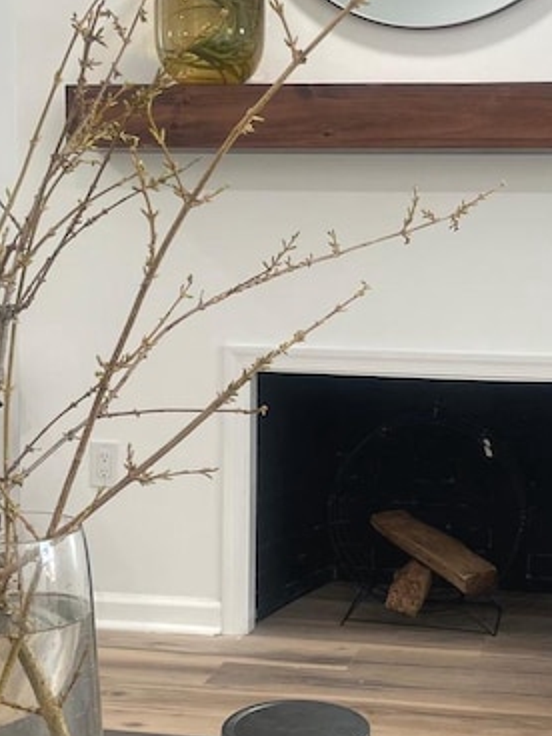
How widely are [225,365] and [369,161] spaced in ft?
1.90

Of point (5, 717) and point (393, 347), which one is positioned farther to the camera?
point (393, 347)

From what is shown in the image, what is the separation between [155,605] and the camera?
3.08m

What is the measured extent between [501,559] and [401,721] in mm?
953

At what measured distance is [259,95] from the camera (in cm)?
273

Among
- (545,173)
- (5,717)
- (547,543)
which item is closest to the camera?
(5,717)

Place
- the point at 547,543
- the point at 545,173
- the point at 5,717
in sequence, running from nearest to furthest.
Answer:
the point at 5,717
the point at 545,173
the point at 547,543

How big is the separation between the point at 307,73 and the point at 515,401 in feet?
3.23

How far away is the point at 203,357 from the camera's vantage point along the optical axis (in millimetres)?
3005

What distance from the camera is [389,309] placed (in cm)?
287

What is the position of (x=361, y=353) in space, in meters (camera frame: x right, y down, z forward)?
(0.19, -0.03, 2.90)

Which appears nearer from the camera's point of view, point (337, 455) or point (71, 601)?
point (71, 601)

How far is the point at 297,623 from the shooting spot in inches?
123

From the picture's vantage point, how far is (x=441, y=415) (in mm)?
3226

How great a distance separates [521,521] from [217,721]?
1.08m

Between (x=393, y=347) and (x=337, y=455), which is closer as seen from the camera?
(x=393, y=347)

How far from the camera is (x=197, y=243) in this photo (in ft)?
9.71

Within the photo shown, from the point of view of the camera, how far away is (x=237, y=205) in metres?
2.93

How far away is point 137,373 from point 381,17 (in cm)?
98

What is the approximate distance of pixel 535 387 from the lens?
3.14m

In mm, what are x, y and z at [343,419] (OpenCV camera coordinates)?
(179, 135, 3401)

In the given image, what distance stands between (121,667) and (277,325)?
2.71ft

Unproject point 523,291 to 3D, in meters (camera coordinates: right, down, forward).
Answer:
(0.55, -0.17, 2.80)
